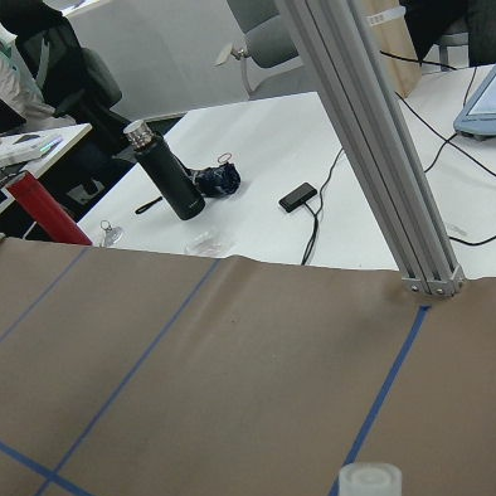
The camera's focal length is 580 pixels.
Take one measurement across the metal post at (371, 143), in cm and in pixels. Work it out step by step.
Actual size ~ 6.3 cm
Opposite edges: (347, 155), (406, 128)
Apparent size = sqrt((406 - 347)**2 + (155 - 128)**2) = 65 px
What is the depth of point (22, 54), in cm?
287.6
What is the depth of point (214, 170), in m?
1.301
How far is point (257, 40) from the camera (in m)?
2.499
